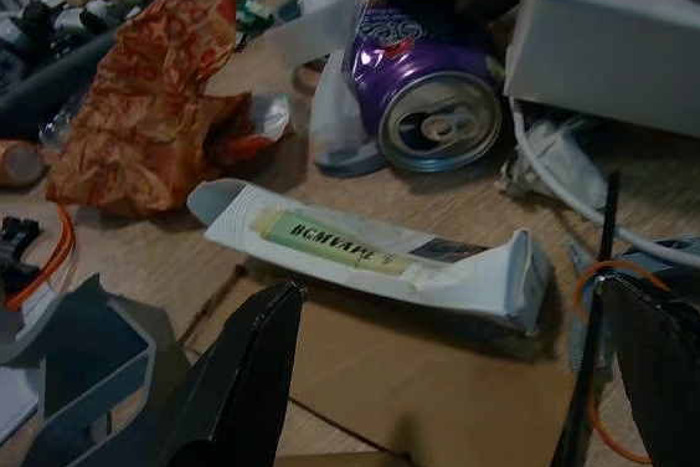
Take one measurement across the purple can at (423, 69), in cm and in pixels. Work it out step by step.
Physical size ≈ 6.9 cm
Edges: (421, 170), (425, 11)
Size in the image = sqrt((425 - 421)^2 + (170 - 11)^2) = 159 px
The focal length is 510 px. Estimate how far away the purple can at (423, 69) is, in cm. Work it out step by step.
Depth = focal length * physical size / size in the image = 510 * 6.9 / 159 = 22.1 cm
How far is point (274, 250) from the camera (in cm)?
18.8
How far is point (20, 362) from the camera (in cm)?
19.4
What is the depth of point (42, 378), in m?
0.185
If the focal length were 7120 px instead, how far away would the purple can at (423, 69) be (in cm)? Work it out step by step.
Depth = focal length * physical size / size in the image = 7120 * 6.9 / 159 = 309.0 cm
